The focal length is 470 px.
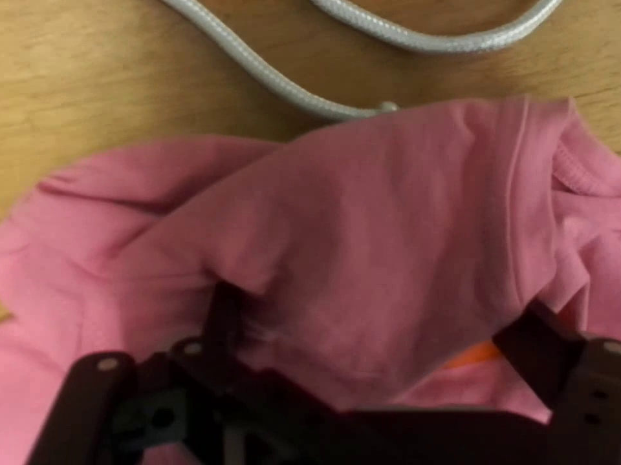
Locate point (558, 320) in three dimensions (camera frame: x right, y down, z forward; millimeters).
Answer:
(68, 24, 135)

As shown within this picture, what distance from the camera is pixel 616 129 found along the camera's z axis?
184mm

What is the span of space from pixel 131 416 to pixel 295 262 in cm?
6.4

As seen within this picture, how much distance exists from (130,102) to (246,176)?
4.8cm

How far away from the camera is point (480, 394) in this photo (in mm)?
169

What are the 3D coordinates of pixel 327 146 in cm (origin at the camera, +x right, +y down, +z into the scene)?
(0.5, -2.6, 14.5)

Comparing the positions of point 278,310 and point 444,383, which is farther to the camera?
point 444,383

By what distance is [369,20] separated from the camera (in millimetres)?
155

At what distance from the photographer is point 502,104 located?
149 mm

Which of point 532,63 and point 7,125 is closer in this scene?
point 7,125

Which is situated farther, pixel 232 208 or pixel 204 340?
pixel 232 208

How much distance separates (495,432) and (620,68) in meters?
0.154

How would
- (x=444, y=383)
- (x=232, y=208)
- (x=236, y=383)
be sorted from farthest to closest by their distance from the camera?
(x=444, y=383)
(x=232, y=208)
(x=236, y=383)

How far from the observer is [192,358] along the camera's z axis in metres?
0.109

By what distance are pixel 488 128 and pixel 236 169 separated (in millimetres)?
79

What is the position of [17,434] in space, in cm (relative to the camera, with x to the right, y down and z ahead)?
(-9.8, 6.8, 15.2)

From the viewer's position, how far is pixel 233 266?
14.4cm

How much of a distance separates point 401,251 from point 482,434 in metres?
0.065

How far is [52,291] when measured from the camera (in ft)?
0.492

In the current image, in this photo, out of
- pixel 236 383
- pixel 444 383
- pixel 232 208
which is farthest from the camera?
pixel 444 383

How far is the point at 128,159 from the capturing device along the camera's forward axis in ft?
0.482

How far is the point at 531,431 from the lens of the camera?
91 mm

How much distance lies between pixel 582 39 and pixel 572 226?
7.1 cm
